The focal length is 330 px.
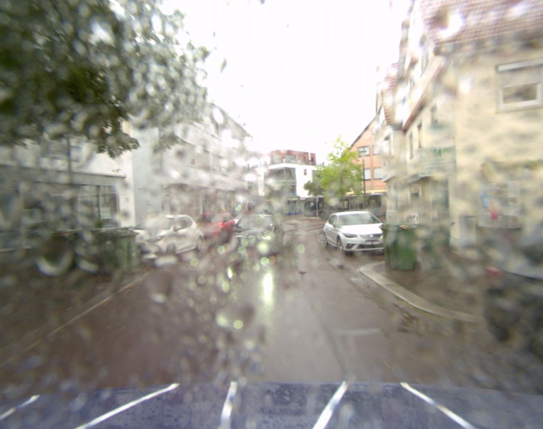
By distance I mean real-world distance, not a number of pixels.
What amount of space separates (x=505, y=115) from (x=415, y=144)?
7.91m

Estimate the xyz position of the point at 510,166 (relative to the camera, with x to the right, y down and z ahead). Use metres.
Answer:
(6.14, -1.24, 9.43)

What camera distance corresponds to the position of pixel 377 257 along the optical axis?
11154 mm

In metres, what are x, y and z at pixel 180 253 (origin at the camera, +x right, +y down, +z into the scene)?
(-3.14, 1.31, 10.91)

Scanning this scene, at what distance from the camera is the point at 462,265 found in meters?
10.3

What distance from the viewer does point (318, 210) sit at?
37.2 metres

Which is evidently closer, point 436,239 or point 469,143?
point 436,239

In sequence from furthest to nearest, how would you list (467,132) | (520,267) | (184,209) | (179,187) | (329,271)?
1. (184,209)
2. (179,187)
3. (467,132)
4. (329,271)
5. (520,267)

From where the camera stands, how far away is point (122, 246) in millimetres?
7719

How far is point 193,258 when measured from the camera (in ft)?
38.4

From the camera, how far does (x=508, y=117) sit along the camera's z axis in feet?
32.3

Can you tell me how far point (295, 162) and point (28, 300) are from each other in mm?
61237

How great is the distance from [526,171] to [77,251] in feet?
36.3

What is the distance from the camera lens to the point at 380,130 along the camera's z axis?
1077 inches

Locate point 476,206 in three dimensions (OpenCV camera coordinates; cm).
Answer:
(573, -23, 1014)

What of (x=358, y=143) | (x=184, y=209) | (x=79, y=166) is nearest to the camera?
(x=79, y=166)

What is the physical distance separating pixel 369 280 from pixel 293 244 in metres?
8.31

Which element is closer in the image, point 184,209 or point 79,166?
point 79,166

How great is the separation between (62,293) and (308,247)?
10175 mm

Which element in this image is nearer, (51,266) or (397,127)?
(51,266)

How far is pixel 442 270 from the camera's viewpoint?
314 inches

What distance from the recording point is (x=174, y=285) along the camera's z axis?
7.48 meters

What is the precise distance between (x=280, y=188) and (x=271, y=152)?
36.9 feet
